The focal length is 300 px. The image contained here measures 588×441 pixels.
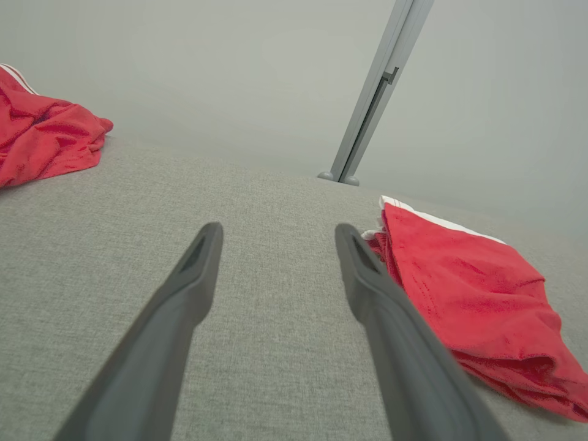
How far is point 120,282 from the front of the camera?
8.28 inches

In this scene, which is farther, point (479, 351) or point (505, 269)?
point (505, 269)

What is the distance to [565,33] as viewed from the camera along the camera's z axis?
56.0 cm

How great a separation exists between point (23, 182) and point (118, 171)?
8.3cm

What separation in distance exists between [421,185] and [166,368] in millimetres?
804

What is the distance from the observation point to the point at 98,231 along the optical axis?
241mm

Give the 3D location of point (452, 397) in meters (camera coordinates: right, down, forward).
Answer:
(0.029, 0.033, 0.055)

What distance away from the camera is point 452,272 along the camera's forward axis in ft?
0.81

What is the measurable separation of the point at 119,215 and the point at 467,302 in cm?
29.3

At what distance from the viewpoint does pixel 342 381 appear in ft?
0.65

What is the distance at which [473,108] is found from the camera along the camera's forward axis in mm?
653

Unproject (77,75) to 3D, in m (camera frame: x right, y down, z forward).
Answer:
(-0.450, -0.301, 0.587)

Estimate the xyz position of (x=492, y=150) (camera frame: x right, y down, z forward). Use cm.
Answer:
(47.5, -16.9, 71.3)

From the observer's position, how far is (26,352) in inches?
6.38

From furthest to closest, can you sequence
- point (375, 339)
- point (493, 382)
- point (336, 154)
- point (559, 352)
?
point (336, 154)
point (493, 382)
point (559, 352)
point (375, 339)

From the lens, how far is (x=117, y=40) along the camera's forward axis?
0.55 m

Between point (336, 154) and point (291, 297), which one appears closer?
point (291, 297)

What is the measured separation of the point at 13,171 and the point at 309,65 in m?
0.52

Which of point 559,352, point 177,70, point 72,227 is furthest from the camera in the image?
point 177,70

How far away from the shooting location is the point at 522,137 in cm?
69.2

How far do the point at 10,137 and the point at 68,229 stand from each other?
5.56 inches

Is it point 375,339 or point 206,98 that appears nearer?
point 375,339

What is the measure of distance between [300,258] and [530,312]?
179mm
